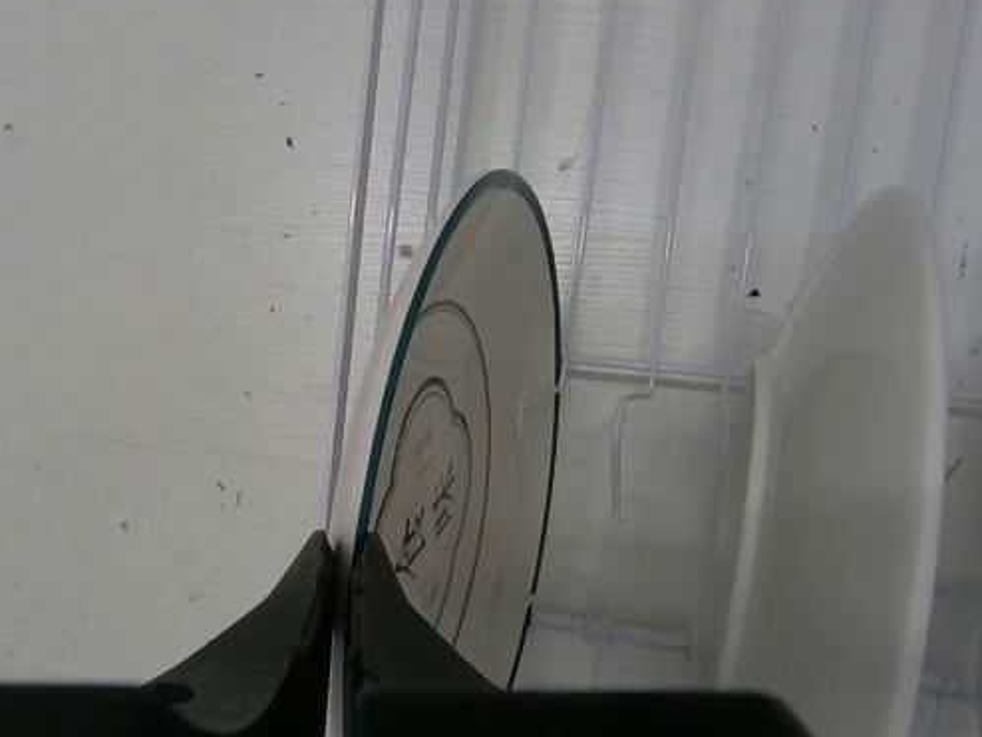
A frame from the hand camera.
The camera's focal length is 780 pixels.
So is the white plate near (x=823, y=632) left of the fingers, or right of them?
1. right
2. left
1
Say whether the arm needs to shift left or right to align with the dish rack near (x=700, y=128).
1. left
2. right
2
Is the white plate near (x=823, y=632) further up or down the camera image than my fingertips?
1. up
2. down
2
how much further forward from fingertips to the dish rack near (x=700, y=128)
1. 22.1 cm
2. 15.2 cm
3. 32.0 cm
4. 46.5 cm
1
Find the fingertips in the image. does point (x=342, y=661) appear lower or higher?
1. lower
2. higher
1
